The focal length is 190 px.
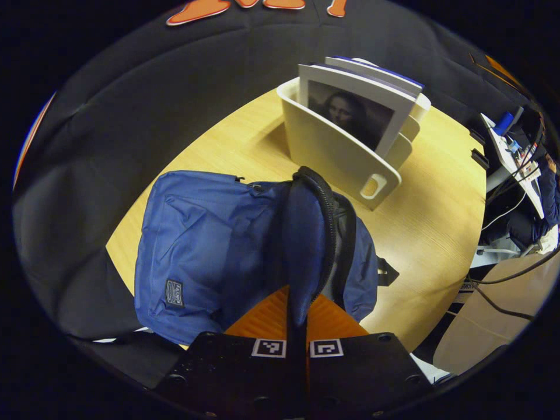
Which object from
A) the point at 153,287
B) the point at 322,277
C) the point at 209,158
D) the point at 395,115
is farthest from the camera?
the point at 209,158

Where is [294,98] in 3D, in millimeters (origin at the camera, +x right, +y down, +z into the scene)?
(22, -218, 267)

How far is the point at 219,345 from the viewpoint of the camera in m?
0.058

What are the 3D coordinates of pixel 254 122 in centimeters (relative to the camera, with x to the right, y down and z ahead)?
(-7.0, -26.5, 44.4)

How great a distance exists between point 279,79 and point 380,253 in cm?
58.4

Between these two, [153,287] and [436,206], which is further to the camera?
[436,206]

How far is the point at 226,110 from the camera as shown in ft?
1.327

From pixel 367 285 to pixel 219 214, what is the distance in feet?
0.911

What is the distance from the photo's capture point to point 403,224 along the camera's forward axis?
0.325 metres

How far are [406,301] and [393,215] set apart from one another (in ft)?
0.688

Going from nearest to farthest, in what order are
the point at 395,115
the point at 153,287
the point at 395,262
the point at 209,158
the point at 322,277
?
the point at 322,277 → the point at 395,115 → the point at 153,287 → the point at 395,262 → the point at 209,158

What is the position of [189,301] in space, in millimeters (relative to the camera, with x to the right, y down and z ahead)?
(-145, 161, 235)

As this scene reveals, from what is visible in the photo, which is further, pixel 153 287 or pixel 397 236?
pixel 397 236

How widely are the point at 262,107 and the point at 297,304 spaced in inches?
21.26

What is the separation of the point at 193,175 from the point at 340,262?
0.925 feet

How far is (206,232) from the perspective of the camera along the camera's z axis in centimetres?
27.5

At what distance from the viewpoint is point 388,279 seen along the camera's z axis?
29.0cm

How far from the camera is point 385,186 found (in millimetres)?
258

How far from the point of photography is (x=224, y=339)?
0.062 m

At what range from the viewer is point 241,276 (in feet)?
0.851

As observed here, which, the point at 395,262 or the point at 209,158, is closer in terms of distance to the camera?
the point at 395,262

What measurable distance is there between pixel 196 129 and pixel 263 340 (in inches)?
18.32

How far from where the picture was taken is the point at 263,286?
257 mm
